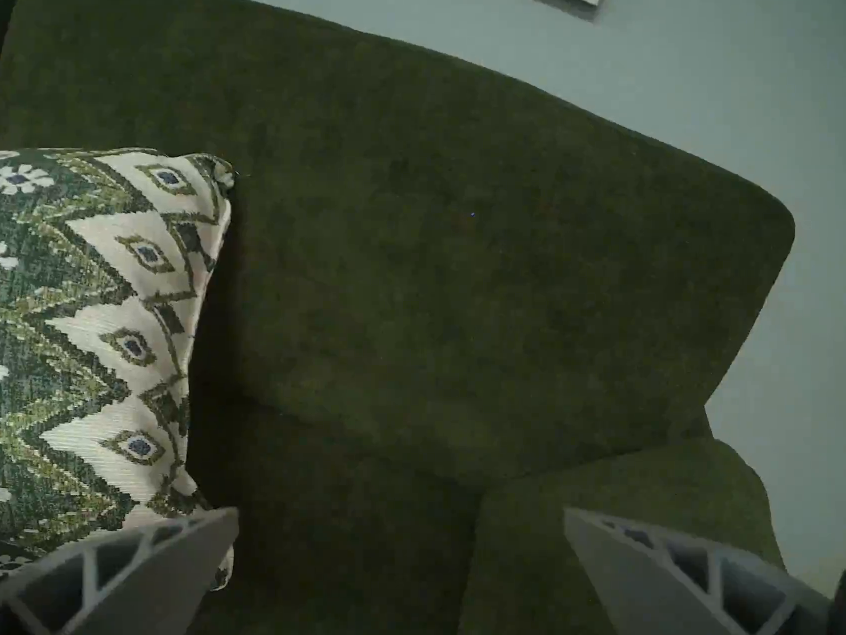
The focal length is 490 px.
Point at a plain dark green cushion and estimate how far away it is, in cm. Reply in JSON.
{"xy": [475, 277], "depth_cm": 49.2}
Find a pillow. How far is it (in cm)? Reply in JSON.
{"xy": [8, 301], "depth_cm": 31.1}
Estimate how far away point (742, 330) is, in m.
0.496
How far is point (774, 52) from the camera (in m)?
0.571
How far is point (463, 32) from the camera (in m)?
0.687
